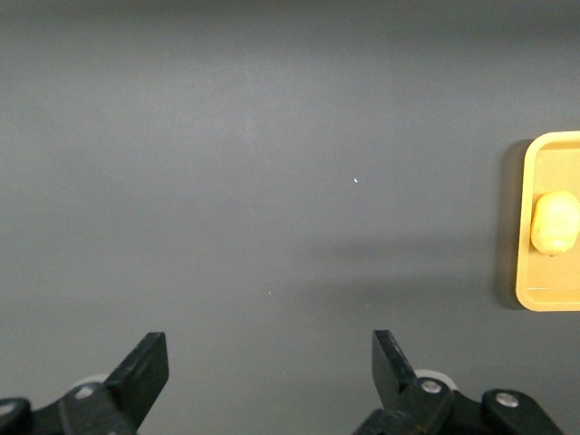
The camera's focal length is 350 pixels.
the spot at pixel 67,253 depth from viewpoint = 58.3 centimeters
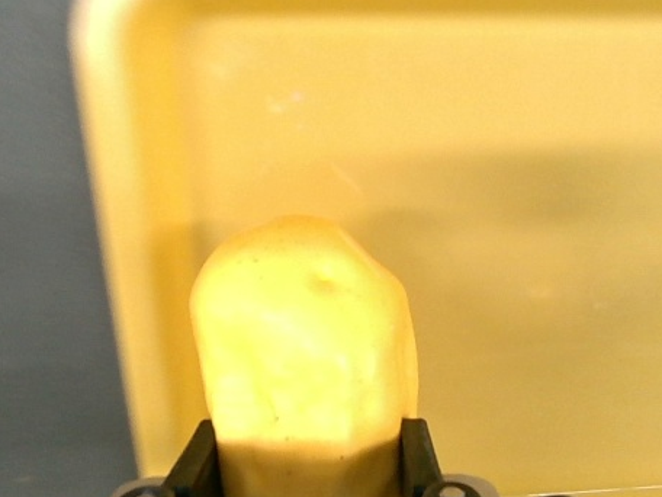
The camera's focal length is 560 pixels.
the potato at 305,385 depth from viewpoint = 13.4 centimeters
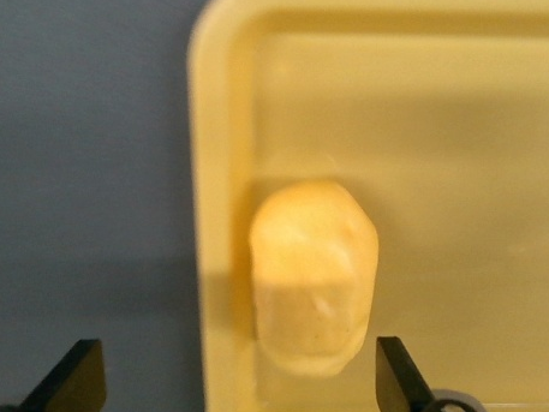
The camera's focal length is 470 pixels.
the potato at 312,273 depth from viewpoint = 20.9 centimeters
